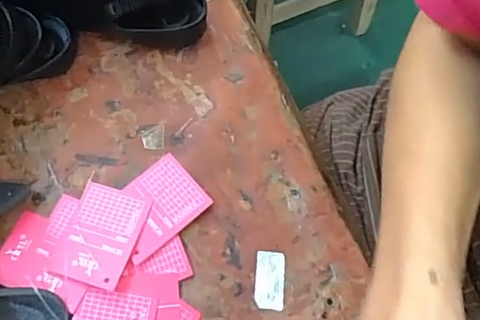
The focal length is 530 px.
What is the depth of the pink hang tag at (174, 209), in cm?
41.0
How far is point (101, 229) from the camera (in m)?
0.396
